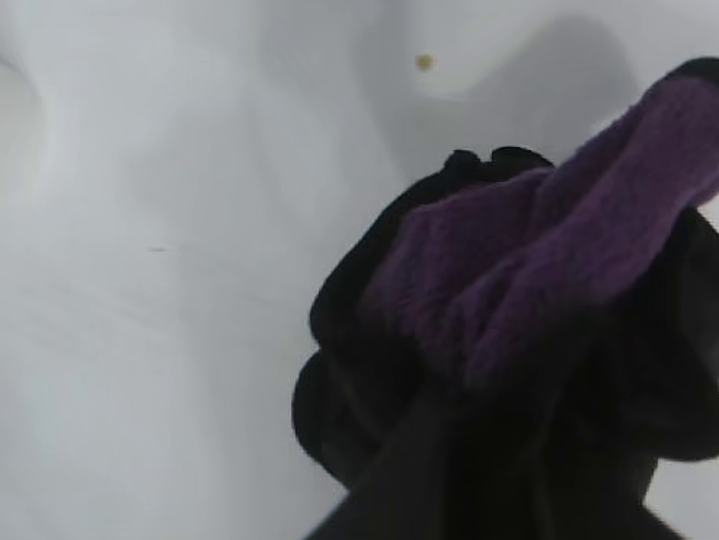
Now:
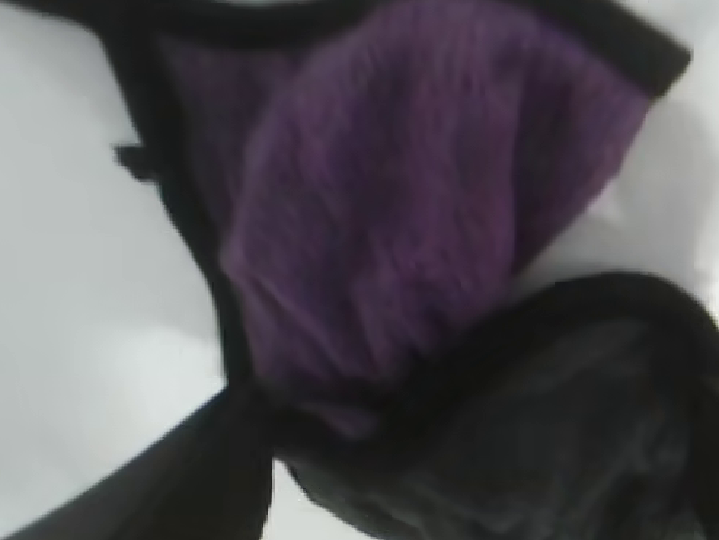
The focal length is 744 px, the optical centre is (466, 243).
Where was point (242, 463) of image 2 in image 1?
on the gripper
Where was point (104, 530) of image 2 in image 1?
on the gripper
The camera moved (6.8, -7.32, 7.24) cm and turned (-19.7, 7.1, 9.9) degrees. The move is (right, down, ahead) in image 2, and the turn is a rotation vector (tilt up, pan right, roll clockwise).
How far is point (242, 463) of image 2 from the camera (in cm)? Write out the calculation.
In image 1: it moves with the camera, so can't triangulate
Estimated depth ≈ 10.7 cm
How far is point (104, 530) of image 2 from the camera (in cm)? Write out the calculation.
In image 1: it moves with the camera, so can't triangulate
Estimated depth ≈ 7.7 cm
